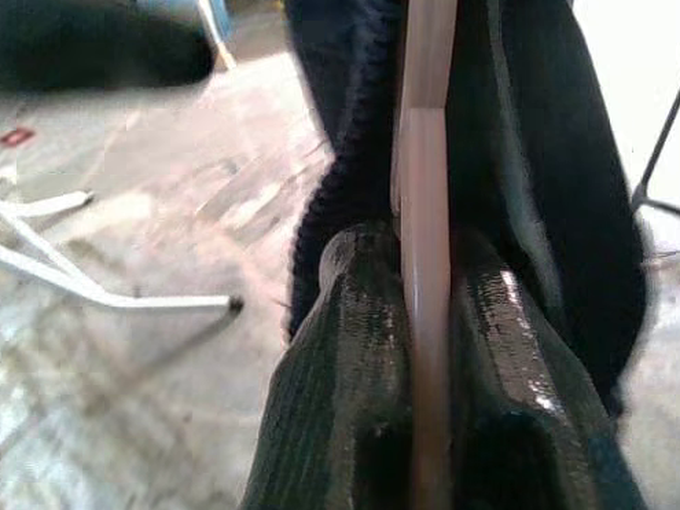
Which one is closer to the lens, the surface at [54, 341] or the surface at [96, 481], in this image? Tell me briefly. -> Looks like the surface at [96, 481].
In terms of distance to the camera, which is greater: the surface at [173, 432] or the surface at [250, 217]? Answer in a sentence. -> The surface at [250, 217] is further.
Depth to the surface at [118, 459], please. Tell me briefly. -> Close to 87.1 cm.
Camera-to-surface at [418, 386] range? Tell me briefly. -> Maybe 6.6 cm.
